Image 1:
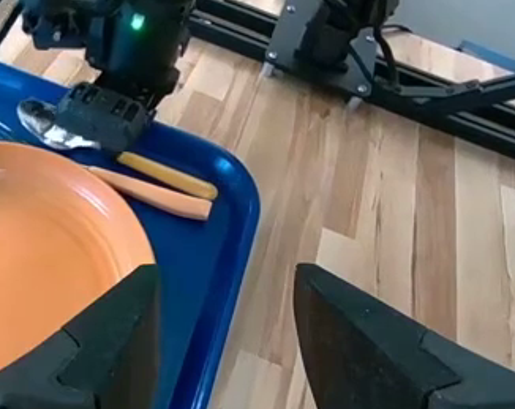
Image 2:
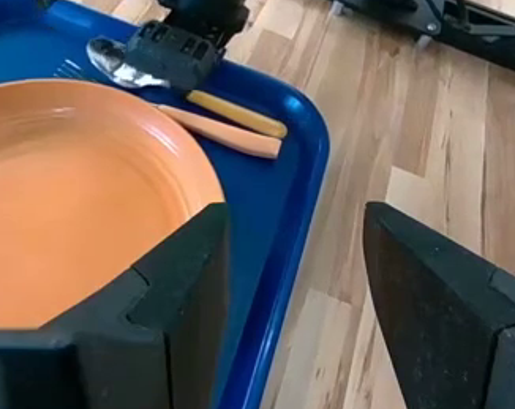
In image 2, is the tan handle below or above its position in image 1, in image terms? Above
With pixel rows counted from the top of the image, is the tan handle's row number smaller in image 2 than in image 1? Yes
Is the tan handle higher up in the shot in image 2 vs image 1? Yes
